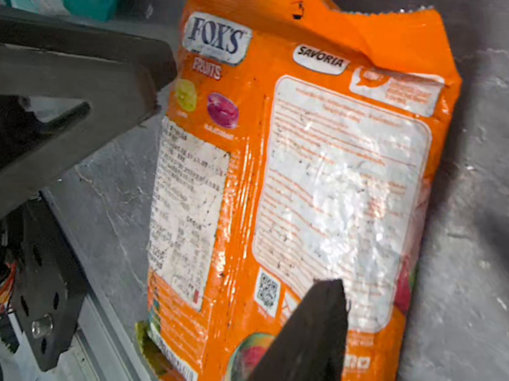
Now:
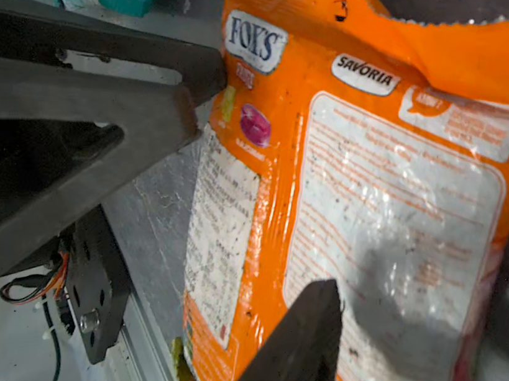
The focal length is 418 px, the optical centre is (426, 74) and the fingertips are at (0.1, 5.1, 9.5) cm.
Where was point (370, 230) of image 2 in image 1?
[329, 180]
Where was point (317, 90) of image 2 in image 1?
[281, 75]
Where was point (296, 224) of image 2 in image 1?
[264, 189]
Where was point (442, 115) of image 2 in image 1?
[383, 86]
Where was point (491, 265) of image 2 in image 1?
[422, 197]
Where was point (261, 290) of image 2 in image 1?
[233, 252]
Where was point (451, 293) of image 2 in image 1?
[393, 222]
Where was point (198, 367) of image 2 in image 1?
[168, 336]
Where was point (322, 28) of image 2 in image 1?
[282, 25]
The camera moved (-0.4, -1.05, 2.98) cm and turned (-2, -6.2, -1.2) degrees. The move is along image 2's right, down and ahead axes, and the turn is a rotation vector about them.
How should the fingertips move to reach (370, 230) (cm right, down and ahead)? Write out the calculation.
Match in image 1: (329, 180)
Lens distortion: small
Without the rotation = (329, 180) rotated by (2, 6.2, 1.2) degrees = (374, 161)
Shift in y = 161 - 230 = -69 px
Pixels from centre = 161 - 74 = 87 px
Depth = (focal length * move down - pixels from centre * move ahead) / shift = (418 * (-1.05) - 87 * 2.98) / (-69) = (-438.9 - 259.26) / (-69) = -698.16 / (-69) = 10.1 cm
Right of the camera ≈ -1.4 cm
Down from the camera ≈ 3.5 cm
Offset = (right, down, depth) - fingertips = (-1.4, 3.5, 10.1) - (0.1, 5.1, 9.5) = (-1.5, -1.6, 0.6) cm
Between the fingers? maybe
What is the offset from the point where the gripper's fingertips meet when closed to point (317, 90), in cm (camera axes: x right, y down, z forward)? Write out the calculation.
Match in image 1: (281, 75)
Lens distortion: small
Without the rotation = (281, 75) rotated by (2, 6.2, 1.2) degrees = (330, 58)
Shift in y = 58 - 90 = -32 px
Pixels from centre = 58 - 74 = -16 px
Depth = (focal length * move down - pixels from centre * move ahead) / shift = (418 * (-1.05) - (-16) * 2.98) / (-32) = (-438.9 - (-47.68)) / (-32) = -391.22 / (-32) = 12.2 cm
Right of the camera = (x - centre x) * depth / focal length = (317 - 426) * 12.2 / 418 = -3.2 cm
Down from the camera = (y - centre y) * depth / focal length = (90 - 74) * 12.2 / 418 = 0.5 cm
Offset = (right, down, depth) - fingertips = (-3.2, 0.5, 12.2) - (0.1, 5.1, 9.5) = (-3.3, -4.6, 2.7) cm
Between the fingers? no
